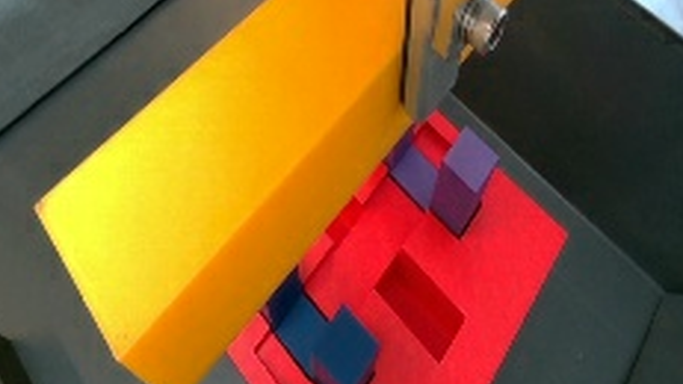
Would the blue block at (347,355) take up more of the picture if it were relocated to the long yellow-orange rectangular bar at (184,223)'s position?
[A] yes
[B] no
[A] yes
Suppose the blue block at (347,355) and the purple block at (468,163) swapped spots. In the image, which side of the purple block at (468,163) would the blue block at (347,355) then be on: right or left?
[A] left
[B] right
[B] right
Trimming the image upward from its lower edge, which of the blue block at (347,355) or the long yellow-orange rectangular bar at (184,223) is the last to be trimmed off?
[A] the blue block
[B] the long yellow-orange rectangular bar
[B] the long yellow-orange rectangular bar
If you listed the objects in the order a Hebrew reader scans a line, which comes first, the blue block at (347,355) or the long yellow-orange rectangular bar at (184,223)?
[A] the long yellow-orange rectangular bar
[B] the blue block
[B] the blue block
If the aim is to nudge the long yellow-orange rectangular bar at (184,223) so it ends up nearer the purple block at (468,163), should the gripper contact the long yellow-orange rectangular bar at (184,223) on its left or right side from the camera's perspective?
[A] right
[B] left
[B] left
Viewed upside down, would the blue block at (347,355) look lower in the photo than the long yellow-orange rectangular bar at (184,223)?
[A] no
[B] yes
[A] no
